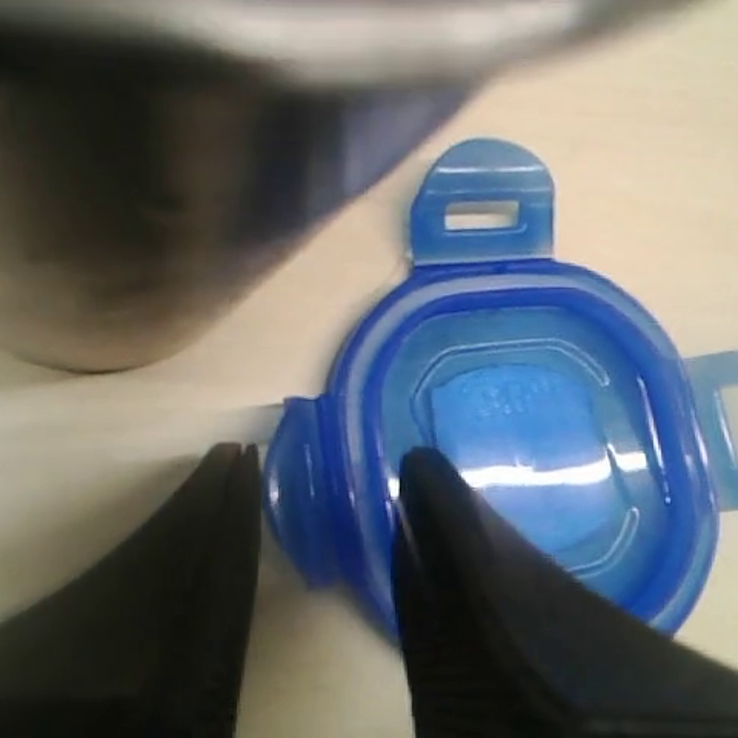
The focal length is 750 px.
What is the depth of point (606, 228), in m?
0.183
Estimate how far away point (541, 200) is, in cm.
17.7
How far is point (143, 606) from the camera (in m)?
0.070
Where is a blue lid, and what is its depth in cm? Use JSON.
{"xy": [506, 360], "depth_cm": 16.4}
